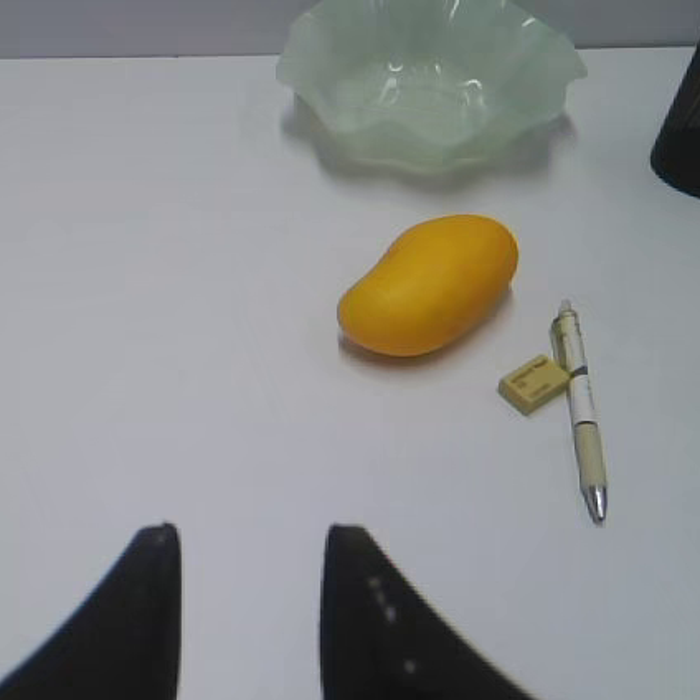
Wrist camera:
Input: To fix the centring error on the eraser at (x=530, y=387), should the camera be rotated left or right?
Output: Right
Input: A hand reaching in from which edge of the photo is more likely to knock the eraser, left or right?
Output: Right
